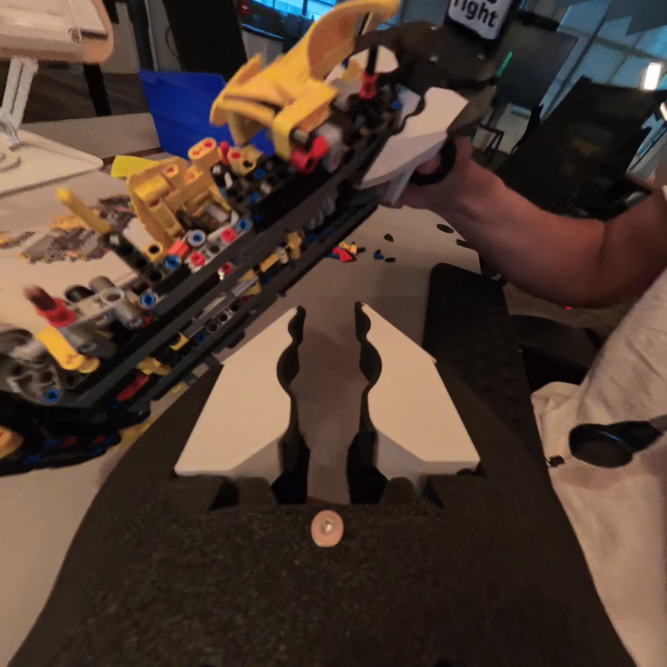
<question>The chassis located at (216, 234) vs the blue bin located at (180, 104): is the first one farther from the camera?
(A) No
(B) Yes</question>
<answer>A</answer>
